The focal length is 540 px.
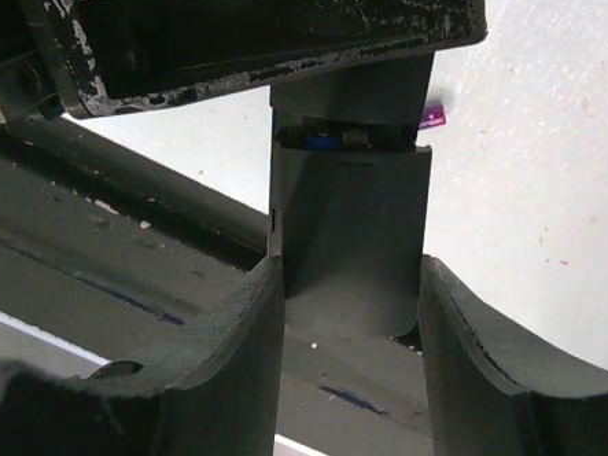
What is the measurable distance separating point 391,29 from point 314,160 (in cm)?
3.6

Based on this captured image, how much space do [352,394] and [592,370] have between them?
1.000ft

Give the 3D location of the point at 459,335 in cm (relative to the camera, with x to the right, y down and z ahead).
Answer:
(2.6, 1.8, 8.9)

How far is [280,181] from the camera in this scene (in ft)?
0.432

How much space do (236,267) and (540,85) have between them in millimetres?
199

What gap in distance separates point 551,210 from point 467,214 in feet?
0.150

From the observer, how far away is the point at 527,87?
0.256m

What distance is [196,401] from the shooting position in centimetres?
6.3

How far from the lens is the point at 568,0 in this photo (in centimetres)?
23.4

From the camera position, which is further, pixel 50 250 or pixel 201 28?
pixel 50 250

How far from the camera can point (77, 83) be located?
0.104m

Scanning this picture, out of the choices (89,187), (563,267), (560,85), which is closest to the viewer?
(560,85)

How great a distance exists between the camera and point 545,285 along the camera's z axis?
11.97 inches

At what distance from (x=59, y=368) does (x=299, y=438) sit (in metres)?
0.181

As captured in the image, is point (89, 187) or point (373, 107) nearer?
point (373, 107)

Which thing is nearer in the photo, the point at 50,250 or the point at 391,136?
the point at 391,136

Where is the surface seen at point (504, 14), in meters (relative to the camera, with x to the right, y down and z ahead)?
(0.095, -0.102, 0.243)

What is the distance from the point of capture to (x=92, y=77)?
10.4 centimetres

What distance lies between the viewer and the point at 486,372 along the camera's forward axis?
0.231 ft

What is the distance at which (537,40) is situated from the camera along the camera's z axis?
24.5cm

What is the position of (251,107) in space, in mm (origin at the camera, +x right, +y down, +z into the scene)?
(-27, -63, 283)

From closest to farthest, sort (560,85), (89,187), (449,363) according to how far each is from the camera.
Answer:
(449,363) → (560,85) → (89,187)

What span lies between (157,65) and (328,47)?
35 millimetres
